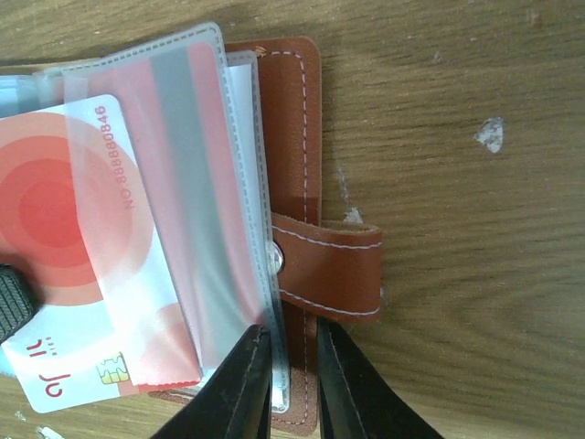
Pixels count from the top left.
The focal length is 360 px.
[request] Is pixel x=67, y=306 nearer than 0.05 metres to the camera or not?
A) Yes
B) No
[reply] B
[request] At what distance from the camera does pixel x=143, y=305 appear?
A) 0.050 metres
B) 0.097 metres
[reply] B
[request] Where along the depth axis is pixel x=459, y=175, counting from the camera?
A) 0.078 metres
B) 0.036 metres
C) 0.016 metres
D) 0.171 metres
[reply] A
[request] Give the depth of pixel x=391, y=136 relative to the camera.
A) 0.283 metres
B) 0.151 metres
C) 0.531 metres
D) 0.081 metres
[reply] D
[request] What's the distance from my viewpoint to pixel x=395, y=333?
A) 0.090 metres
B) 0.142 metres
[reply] A
